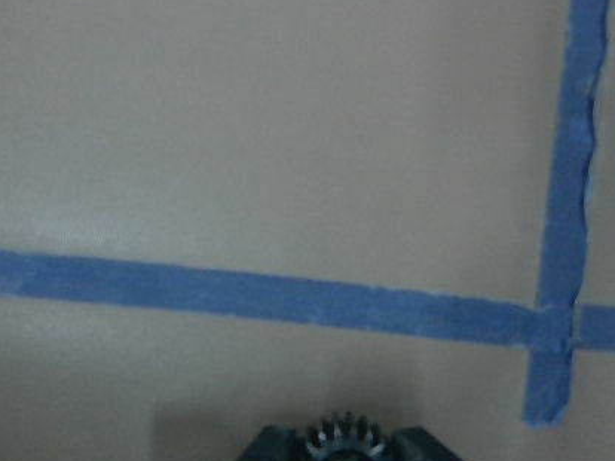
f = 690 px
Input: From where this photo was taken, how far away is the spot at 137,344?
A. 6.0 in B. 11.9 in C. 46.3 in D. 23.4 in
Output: A
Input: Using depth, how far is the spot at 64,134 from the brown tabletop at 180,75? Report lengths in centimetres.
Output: 2.9 cm
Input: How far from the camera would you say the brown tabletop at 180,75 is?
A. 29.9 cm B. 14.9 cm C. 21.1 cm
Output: B
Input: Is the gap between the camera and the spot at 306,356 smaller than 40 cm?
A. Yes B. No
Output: A
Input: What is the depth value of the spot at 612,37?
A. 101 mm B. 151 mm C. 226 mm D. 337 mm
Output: B
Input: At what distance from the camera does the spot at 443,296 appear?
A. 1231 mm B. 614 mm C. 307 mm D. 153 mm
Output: D
